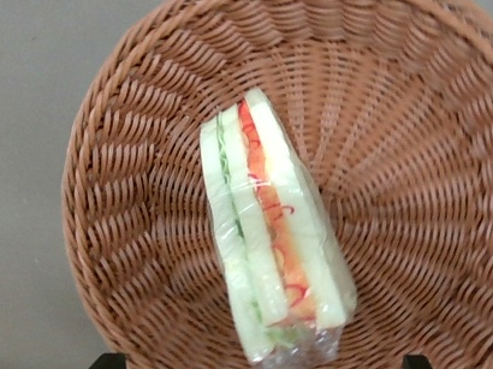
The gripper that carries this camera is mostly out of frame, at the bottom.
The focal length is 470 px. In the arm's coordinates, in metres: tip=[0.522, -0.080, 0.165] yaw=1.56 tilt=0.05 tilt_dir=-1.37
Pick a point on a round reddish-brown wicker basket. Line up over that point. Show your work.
Round reddish-brown wicker basket: at (421, 119)
Spot straight below the gripper: (277, 320)
Offset right in the picture ≈ 0.081 m
Offset up in the picture ≈ 0.086 m
Picture right, in the arm's axes = (cos(yaw), sin(yaw)) = (cos(1.56), sin(1.56)) = (0.011, 1.000)
Picture up, in the arm's axes = (-sin(yaw), cos(yaw)) = (-1.000, 0.011)
Move = offset right × picture right + offset up × picture up = 0.081 × (0.011, 1.000) + 0.086 × (-1.000, 0.011) = (-0.085, 0.082) m
Target = tip + move = (0.522, -0.080) + (-0.085, 0.082) = (0.437, 0.002) m
Length of the move = √((-0.085)² + 0.082²) = 0.118 m
Lined up already (within 0.02 m)? 0.118 ≥ 0.02, so no
